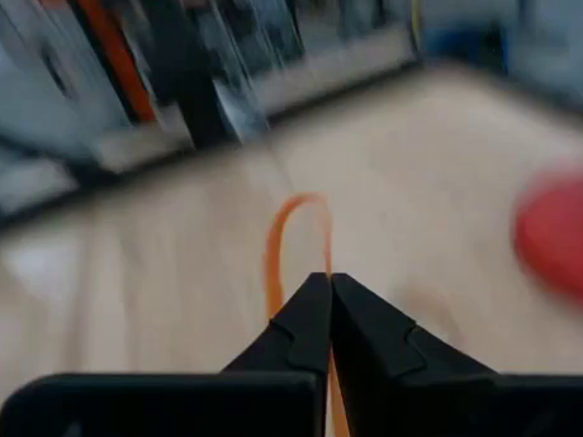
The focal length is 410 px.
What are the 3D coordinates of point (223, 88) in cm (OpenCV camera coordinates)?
(-9.0, -17.4, 54.3)

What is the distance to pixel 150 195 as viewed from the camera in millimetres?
499

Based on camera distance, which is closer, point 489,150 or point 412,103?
point 489,150

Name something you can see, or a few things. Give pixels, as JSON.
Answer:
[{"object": "orange rubber band", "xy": [294, 236]}]

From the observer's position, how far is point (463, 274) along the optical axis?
0.31 metres

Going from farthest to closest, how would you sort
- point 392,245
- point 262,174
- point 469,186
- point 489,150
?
point 262,174, point 489,150, point 469,186, point 392,245

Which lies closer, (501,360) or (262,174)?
(501,360)

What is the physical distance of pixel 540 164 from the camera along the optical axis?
14.87 inches

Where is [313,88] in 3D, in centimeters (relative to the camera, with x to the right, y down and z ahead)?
(3.1, -18.4, 57.8)

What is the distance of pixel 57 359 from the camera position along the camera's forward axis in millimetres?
340

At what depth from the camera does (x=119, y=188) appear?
532mm

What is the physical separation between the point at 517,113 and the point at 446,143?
0.09 m

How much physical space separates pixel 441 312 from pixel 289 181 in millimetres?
222

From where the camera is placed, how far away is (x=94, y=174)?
0.54 metres

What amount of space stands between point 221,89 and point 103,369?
366mm

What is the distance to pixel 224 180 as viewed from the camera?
48.5 cm

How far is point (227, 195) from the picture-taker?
460mm

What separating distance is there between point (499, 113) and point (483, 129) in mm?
36
